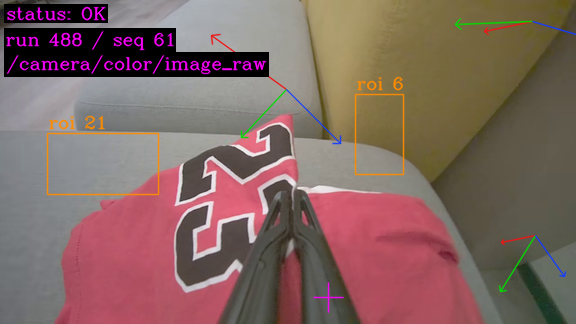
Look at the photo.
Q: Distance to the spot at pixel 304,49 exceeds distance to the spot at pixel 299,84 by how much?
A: 164 mm
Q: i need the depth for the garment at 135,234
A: 160 mm
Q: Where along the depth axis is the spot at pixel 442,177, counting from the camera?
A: 578 mm
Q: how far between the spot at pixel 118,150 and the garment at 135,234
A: 220 mm
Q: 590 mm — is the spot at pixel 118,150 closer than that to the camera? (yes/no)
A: yes
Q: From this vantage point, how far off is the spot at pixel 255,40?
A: 678 mm
